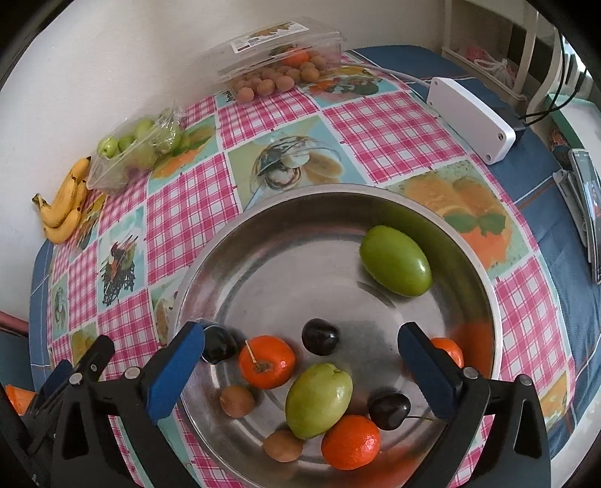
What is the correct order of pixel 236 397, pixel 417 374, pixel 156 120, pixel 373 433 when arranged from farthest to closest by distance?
pixel 156 120, pixel 236 397, pixel 373 433, pixel 417 374

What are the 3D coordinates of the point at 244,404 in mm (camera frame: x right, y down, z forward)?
(-38, 101, 132)

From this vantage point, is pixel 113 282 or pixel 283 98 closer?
pixel 113 282

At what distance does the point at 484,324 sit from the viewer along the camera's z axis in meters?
0.109

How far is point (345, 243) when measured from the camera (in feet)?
0.558

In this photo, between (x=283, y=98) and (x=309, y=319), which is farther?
(x=283, y=98)

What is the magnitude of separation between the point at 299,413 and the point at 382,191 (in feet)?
0.494

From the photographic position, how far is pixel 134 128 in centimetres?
27.6

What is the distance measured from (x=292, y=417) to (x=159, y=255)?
0.662 ft

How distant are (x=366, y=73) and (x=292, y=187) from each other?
0.797 feet

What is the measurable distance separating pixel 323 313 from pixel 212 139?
0.248 meters

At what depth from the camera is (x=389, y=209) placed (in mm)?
148

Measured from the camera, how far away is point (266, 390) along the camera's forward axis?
0.149 metres

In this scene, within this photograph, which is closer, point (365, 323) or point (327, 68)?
point (365, 323)

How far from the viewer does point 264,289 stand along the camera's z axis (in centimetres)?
17.4

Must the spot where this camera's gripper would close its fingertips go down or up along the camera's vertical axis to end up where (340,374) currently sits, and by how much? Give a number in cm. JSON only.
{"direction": "down", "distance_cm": 3.1}

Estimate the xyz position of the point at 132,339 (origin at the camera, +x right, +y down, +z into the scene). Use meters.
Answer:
(-0.179, 0.087, 0.188)

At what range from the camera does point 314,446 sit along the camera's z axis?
127 mm

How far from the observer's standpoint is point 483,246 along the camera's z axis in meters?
0.147

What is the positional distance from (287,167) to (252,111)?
0.425 feet

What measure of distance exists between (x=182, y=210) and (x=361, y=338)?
214 mm

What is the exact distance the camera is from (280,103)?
0.817 ft

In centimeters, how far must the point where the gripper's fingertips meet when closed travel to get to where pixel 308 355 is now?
4.1

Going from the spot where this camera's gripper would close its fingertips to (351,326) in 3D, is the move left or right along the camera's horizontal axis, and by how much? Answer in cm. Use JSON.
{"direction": "right", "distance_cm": 3.5}

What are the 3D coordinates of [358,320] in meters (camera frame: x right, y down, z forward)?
(0.042, 0.044, 0.154)

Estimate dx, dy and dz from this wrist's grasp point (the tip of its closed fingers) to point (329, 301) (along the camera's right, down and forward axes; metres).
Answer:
(0.021, -0.005, 0.033)

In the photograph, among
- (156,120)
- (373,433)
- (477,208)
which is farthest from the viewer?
(156,120)
